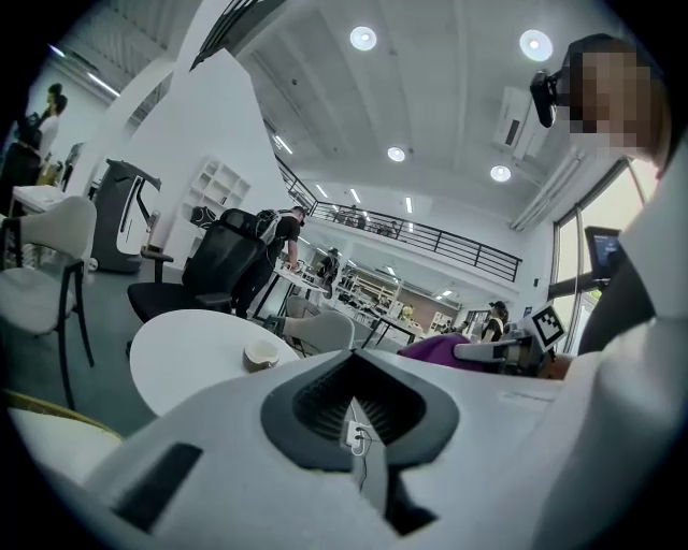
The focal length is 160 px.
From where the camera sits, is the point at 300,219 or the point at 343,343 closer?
the point at 343,343

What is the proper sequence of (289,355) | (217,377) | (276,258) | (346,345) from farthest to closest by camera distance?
(276,258), (346,345), (289,355), (217,377)

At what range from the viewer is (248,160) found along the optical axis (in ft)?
8.839

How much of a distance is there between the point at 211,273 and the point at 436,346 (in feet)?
4.435

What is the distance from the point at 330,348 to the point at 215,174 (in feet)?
11.714

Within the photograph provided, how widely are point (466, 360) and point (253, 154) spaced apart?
14.110ft

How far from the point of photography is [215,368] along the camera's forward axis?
1.009 ft

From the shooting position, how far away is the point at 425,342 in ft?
0.835

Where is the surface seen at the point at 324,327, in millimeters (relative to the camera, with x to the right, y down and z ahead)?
(-165, 358, 1012)

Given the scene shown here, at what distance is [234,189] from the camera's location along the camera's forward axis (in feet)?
8.879

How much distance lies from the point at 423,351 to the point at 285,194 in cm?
465.4

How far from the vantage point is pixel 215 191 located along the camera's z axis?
2.380 m

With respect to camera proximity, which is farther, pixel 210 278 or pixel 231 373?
pixel 210 278

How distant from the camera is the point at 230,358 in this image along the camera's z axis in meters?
0.376

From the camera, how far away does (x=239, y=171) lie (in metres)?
2.622

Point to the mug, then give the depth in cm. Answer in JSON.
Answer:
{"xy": [260, 356], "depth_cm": 38.5}

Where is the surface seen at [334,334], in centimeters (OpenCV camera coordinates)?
(-9.0, 38.7, 95.7)

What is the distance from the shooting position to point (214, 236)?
40.08 inches
